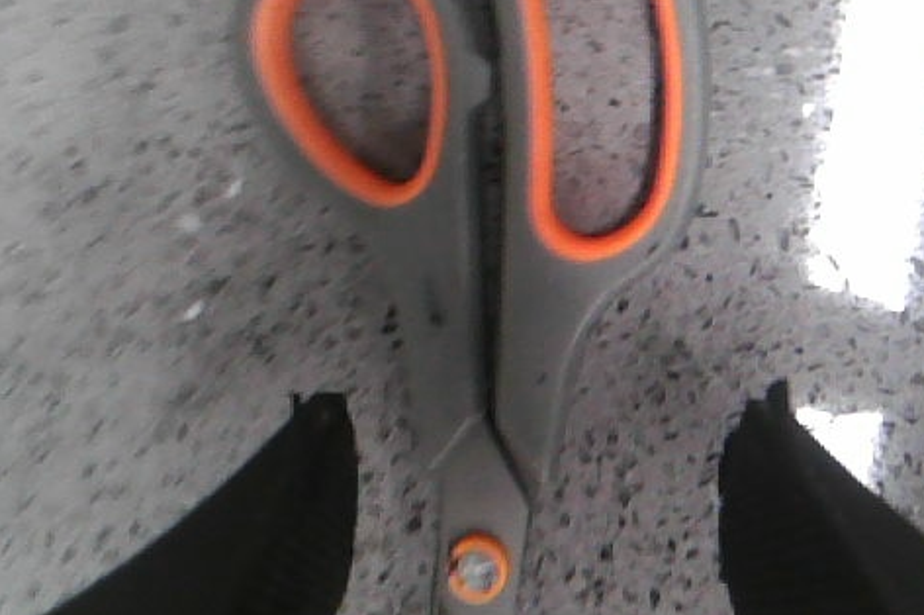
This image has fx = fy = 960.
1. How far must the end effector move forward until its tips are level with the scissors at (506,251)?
approximately 1.9 in
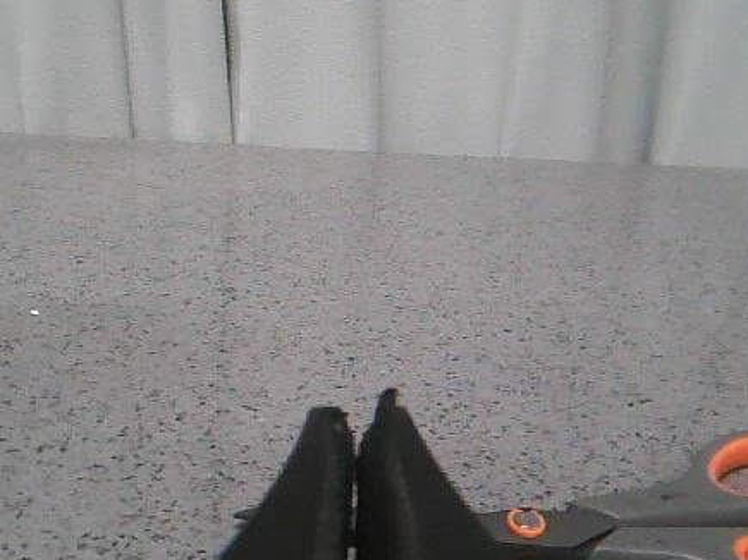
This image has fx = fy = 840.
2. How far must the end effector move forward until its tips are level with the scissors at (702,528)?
approximately 3.8 in
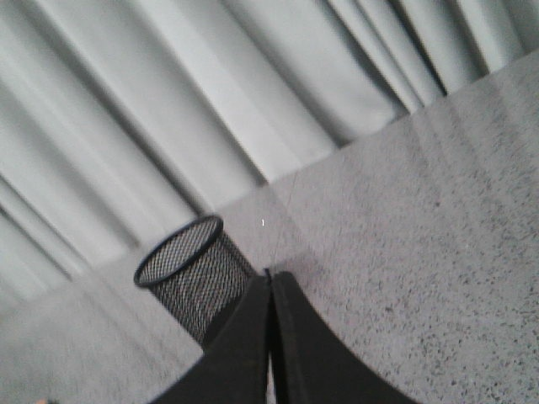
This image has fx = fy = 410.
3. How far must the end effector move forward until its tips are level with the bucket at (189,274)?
approximately 6.9 in
